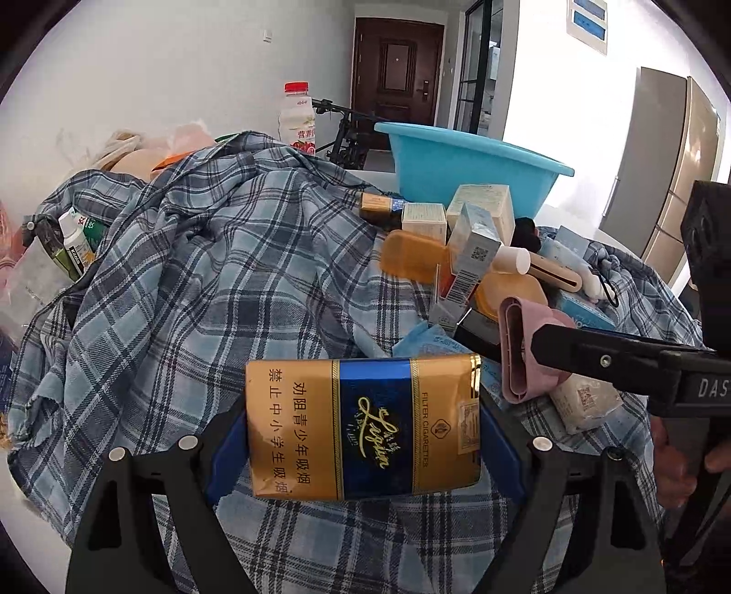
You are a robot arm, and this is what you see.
<question>Is it point column 433, row 520 or point column 538, row 437 that's closer to the camera?</question>
<answer>point column 538, row 437</answer>
<question>Need depth of point column 384, row 517 from the camera. No need to be exact. Write numbers in words.</question>
<answer>eleven centimetres</answer>
<question>please estimate depth for point column 518, row 389
No need to be exact. Write numbers in words.</question>
<answer>fourteen centimetres</answer>
<question>How far away from the viewer does point column 218, row 191 sit? No need to be exact. Write numbers in words.</question>
<answer>twenty-six centimetres</answer>
<question>Would point column 274, row 480 be more than 20 centimetres from the camera in this shot? True or false?</question>
<answer>false</answer>
<question>Report the depth value at point column 436, row 421. No need to be exact. Write numbers in words.</question>
<answer>nine centimetres</answer>
<question>distance from point column 538, row 437 to point column 518, row 389? No need to be exact. Write numbers in words.</question>
<answer>eight centimetres</answer>
